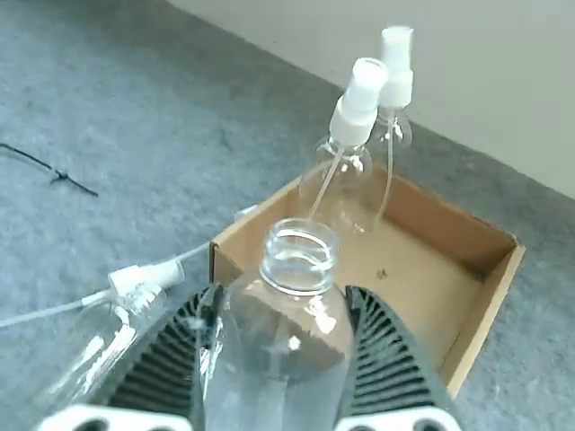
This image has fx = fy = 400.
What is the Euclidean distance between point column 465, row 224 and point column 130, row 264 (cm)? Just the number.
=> 23.9
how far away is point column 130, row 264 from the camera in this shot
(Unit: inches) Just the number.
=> 10.6
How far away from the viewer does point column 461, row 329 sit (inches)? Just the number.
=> 10.7
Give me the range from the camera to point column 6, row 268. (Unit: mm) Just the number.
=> 254
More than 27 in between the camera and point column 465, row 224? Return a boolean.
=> False
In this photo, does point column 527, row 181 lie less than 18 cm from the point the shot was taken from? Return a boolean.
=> False
